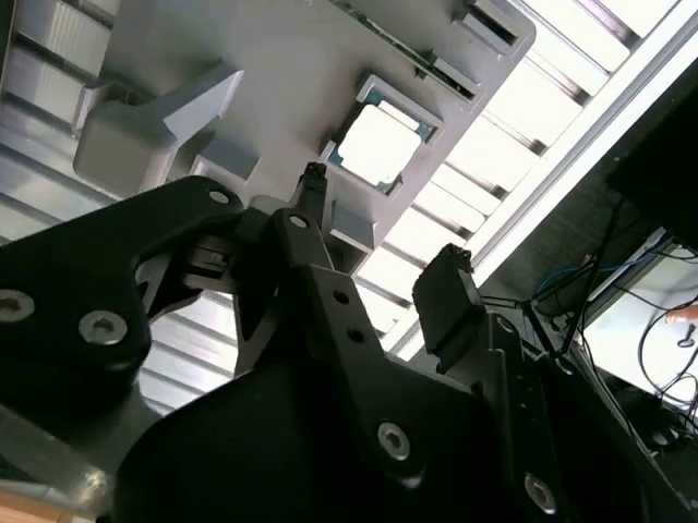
**Question:** Say the depth of the cpu at (380, 148). Roughly is fine. Answer in a sentence.
**Answer:** The camera is 28cm from the cpu at (380, 148).

**Question:** What's the depth to the spot at pixel (492, 246)? Roughly is fine. Tell me briefly.
**Answer:** 34cm, roughly.

**Question:** The spot at pixel (281, 298) is less than 23cm from camera, true?
**Answer:** yes

**Question:** how much behind the spot at pixel (500, 143) is the spot at pixel (683, 259)
Roughly is fine. Tell me briefly.
**Answer:** Just about 86cm.

**Question:** Tell me how far into the scene the spot at pixel (65, 56) sits, measured from the camera. Roughly is fine. Answer in a sentence.
**Answer:** The spot at pixel (65, 56) sits about 27cm away.

**Question:** What is the depth value of the spot at pixel (187, 22)? Roughly is fine. Answer in a sentence.
**Answer:** I'd say 25cm.

**Question:** Give me the direct distance from the spot at pixel (413, 248) to the cpu at (380, 148). Roughly is fine. Tell me briefly.
**Answer:** approx 10cm

**Question:** What is the direct line distance between the spot at pixel (187, 22) and the spot at pixel (65, 56)? Roughly is fine. Answer in a sentence.
**Answer:** The distance is about 9cm.

